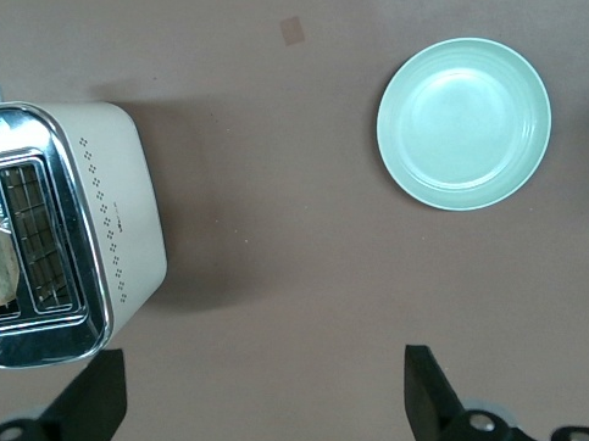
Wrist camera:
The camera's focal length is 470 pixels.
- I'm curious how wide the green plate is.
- About 0.199 m.
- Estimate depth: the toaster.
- About 0.412 m.
